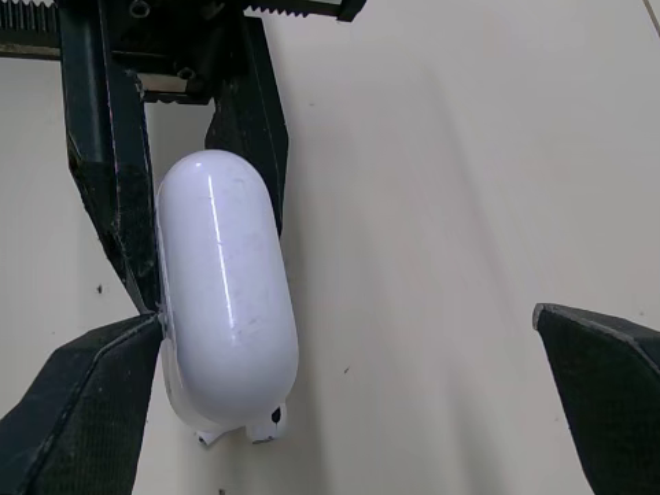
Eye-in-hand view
1. Would the surface at x=220, y=402 be farther from the viewpoint than the surface at x=475, y=401? Format: JSON
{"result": false}
2. In this picture, how far from the camera is the surface at x=652, y=454? Report lengths in mm. Format: JSON
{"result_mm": 70}
3. depth check: the surface at x=255, y=99 vs the surface at x=349, y=290, which is farther
Format: JSON
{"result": "surface at x=349, y=290"}
4. I want the one farther from the camera, the surface at x=129, y=137 or the surface at x=491, y=455. Format: JSON
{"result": "surface at x=491, y=455"}
5. How far is the surface at x=491, y=455 to the surface at x=220, y=402? Report lengths in mm. Format: JSON
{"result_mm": 135}
6. what is distance between the surface at x=475, y=401 and the surface at x=255, y=99
Report lengths in mm. Format: JSON
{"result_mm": 135}
